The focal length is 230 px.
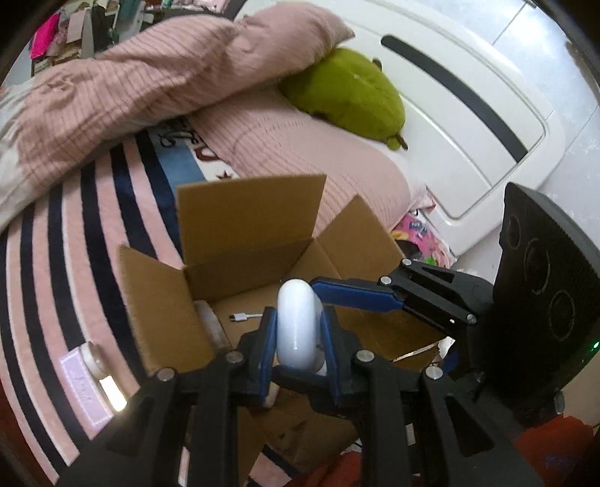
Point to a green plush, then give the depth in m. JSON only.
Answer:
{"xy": [345, 94], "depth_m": 0.417}

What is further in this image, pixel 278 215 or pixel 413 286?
pixel 278 215

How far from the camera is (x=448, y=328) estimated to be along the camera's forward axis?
0.373 feet

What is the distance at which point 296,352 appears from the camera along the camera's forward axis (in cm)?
9.6

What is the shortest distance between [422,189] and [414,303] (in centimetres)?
50.3

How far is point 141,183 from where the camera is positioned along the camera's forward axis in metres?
0.303

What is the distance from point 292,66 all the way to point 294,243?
0.400 m

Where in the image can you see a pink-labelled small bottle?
[88,386]

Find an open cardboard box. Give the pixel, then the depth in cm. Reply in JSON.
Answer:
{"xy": [248, 229], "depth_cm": 18.6}

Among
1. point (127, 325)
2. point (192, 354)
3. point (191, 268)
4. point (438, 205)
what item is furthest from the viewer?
point (438, 205)

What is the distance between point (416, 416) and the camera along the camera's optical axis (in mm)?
60

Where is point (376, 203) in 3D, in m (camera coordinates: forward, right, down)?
(0.367, 0.130, -0.085)

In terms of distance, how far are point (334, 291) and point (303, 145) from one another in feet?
1.136

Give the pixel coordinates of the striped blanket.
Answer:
(75, 240)

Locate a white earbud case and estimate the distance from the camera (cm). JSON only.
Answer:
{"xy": [297, 324], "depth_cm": 10.1}

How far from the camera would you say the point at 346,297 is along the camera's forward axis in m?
0.136

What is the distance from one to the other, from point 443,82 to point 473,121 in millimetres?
136

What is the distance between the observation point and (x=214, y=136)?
0.392 m

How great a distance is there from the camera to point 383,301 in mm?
129

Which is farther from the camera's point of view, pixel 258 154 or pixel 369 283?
pixel 258 154

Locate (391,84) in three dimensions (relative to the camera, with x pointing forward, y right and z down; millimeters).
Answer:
(436, 237, -436)

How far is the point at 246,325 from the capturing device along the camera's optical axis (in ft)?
0.865

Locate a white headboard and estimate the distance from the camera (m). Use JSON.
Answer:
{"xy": [469, 124], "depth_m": 0.402}
